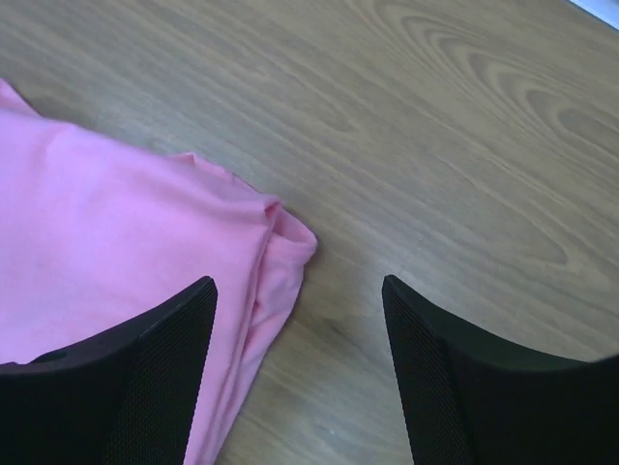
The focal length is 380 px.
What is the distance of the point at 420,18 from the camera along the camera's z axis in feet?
0.782

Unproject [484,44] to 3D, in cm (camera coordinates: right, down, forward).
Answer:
(10.8, -12.0, 23.7)

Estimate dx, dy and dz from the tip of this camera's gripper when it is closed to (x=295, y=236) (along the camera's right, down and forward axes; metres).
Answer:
(-0.004, -0.018, 0.079)

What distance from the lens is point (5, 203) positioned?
0.235m

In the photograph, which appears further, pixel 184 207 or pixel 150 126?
pixel 150 126

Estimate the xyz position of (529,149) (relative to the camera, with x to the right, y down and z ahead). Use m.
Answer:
(0.134, -0.053, 0.234)

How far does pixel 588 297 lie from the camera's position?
0.229 metres

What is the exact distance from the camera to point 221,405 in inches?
8.96

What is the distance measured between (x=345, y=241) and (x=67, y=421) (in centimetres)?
18.4

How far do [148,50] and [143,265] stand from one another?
0.446 ft

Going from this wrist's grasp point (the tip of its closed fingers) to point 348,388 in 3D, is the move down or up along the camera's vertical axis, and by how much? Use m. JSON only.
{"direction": "down", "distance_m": 0.073}

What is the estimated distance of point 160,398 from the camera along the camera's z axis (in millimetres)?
96

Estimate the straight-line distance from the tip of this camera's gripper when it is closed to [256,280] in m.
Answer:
0.073

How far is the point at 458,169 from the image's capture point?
23.4 centimetres

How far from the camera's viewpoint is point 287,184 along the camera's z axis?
235mm

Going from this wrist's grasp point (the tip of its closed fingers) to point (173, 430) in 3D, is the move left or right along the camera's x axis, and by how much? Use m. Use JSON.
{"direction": "left", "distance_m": 0.033}

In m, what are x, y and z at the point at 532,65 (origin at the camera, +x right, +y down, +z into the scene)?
(0.138, -0.106, 0.236)

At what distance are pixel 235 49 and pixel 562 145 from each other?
0.212 metres

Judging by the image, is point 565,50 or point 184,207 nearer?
point 184,207

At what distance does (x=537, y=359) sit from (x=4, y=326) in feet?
0.938

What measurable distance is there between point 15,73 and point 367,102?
0.224 meters

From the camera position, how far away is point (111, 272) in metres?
0.232

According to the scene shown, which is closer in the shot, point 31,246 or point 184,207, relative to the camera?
point 184,207

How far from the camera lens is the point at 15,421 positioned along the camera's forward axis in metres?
0.055

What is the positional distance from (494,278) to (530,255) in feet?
0.086
